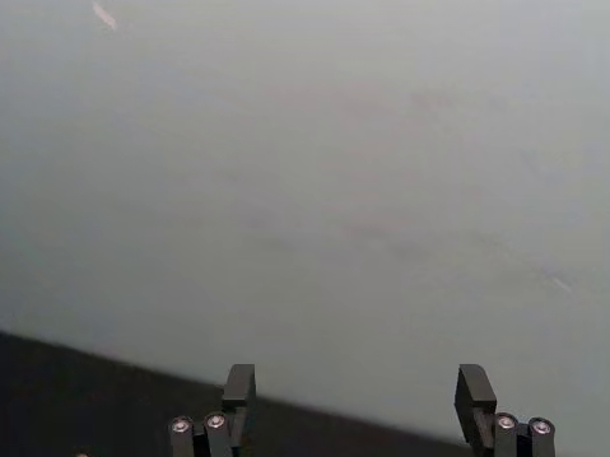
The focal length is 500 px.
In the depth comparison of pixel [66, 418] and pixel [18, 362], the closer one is pixel [66, 418].
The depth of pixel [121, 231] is 21 inches.
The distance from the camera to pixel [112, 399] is 19 inches.
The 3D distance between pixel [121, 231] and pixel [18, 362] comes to 8 inches.
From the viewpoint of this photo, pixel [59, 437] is 18 inches away.
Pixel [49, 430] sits 18 inches from the camera.
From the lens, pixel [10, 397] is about 20 inches away.
